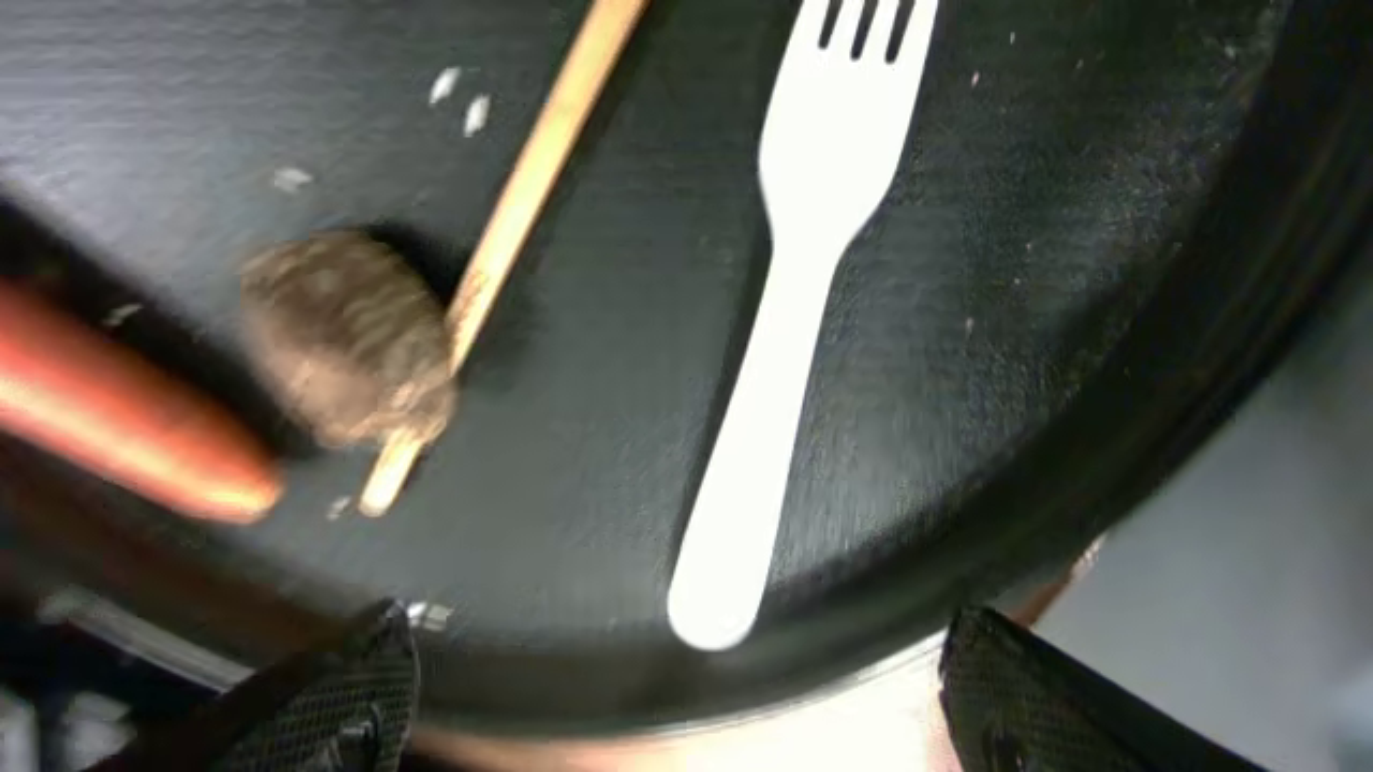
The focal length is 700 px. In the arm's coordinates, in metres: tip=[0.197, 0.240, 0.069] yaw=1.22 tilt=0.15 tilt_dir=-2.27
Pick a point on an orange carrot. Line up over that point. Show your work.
Orange carrot: pixel (93, 404)
Spot straight below the gripper: (724, 420)
Offset right in the image ≈ -0.154 m
Offset up in the image ≈ -0.001 m
Image right, in the arm's axes = (cos(yaw), sin(yaw)) = (cos(1.22), sin(1.22)) = (0.344, 0.939)
Image up, in the arm's axes = (-sin(yaw), cos(yaw)) = (-0.939, 0.344)
Move = offset right * image right + offset up * image up = -0.154 * (0.344, 0.939) + (-0.001) * (-0.939, 0.344) = (-0.052, -0.145) m
New position = tip + move = (0.197, 0.240) + (-0.052, -0.145) = (0.145, 0.095) m
Length of the move = sqrt((-0.052)^2 + (-0.145)^2) = 0.154 m
Already lined up (within 0.02 m)? 0.154 >= 0.02, so no
